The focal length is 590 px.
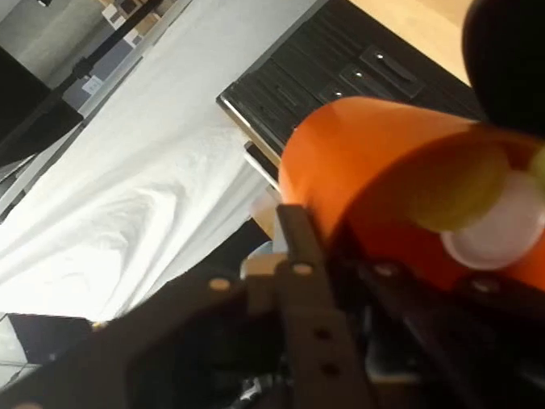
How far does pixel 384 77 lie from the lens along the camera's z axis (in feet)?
5.574

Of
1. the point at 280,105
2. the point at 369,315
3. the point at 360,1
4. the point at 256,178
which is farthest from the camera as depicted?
the point at 256,178

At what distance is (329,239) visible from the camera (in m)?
0.149

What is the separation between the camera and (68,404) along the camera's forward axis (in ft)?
0.282

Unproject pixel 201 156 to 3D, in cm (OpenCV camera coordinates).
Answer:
(-31.4, -20.9, 256.7)

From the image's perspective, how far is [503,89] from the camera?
0.199 meters

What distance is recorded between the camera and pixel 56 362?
0.311ft

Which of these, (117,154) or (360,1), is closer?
(360,1)

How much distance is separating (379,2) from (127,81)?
74.53 inches

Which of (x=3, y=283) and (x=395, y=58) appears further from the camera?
(x=3, y=283)

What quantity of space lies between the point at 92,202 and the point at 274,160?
95.7 cm

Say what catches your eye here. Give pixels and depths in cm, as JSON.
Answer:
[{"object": "whitish disc", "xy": [500, 227], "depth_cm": 16.9}, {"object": "yellow disc", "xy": [459, 191], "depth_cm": 16.7}]

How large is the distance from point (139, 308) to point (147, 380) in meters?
0.016

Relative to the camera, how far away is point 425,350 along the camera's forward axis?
9.9 cm

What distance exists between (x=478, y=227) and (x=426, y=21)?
22.5 cm

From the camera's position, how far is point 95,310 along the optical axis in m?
2.752

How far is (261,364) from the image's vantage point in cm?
12.7

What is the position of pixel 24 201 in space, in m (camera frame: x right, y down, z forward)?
(-0.957, -0.010, 2.193)
